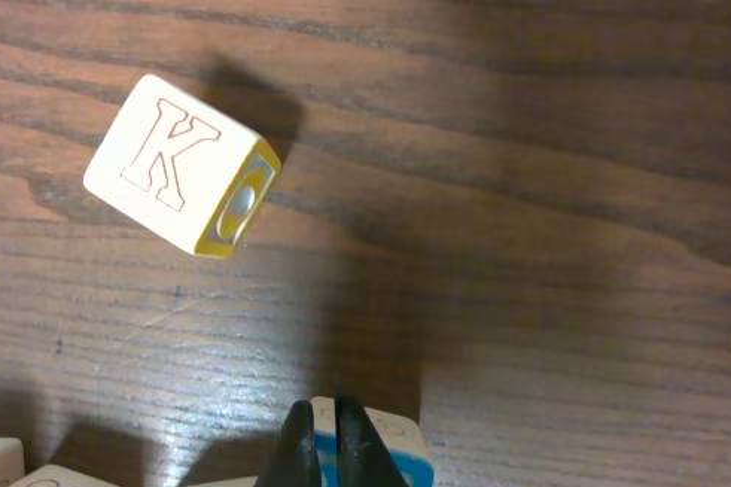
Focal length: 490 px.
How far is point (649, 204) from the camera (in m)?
0.121
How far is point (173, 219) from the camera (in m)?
0.103
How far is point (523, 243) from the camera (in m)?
0.124
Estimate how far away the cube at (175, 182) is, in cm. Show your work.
Real size ≈ 2.9 cm
Edges: (149, 228), (217, 111)
Size in pixels = √((217 − 149)² + (228 − 111)²) = 135 px
Distance = focal length × real size ÷ size in pixels = 490 × 2.9 ÷ 135 = 10.5 cm
